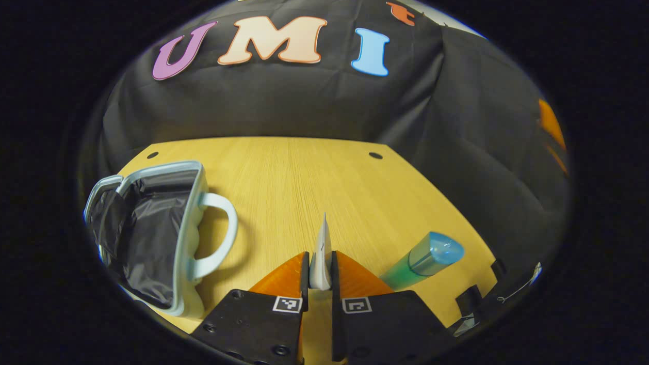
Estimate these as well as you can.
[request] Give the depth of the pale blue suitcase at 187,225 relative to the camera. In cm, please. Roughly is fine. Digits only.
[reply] 14
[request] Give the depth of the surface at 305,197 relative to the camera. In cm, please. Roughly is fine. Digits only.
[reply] 33
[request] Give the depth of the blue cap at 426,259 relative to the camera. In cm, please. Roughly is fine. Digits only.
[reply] 10
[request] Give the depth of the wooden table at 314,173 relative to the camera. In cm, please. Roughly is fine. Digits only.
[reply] 41
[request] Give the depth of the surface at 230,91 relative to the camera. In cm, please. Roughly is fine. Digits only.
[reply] 41
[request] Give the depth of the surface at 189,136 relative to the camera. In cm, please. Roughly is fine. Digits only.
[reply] 47
